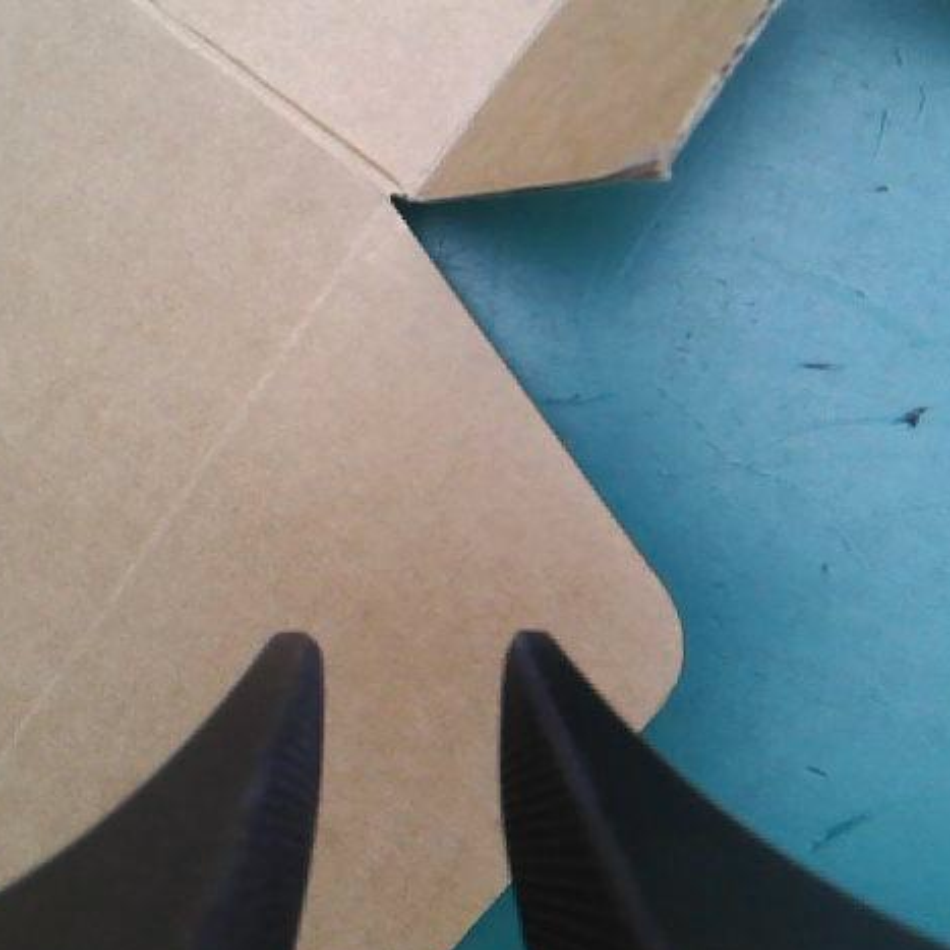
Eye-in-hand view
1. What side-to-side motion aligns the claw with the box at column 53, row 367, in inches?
2.9 inches to the left
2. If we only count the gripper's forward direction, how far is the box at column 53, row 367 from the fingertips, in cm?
10.0 centimetres
